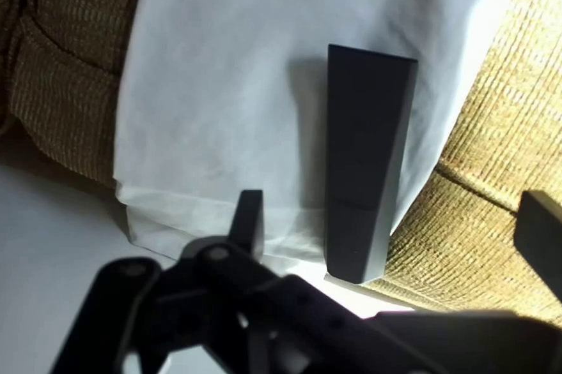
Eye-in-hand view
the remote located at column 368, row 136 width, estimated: 4 cm.
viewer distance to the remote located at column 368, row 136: 25 cm.
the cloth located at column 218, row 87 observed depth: 26 cm.
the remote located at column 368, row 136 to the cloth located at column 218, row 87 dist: 9 cm.
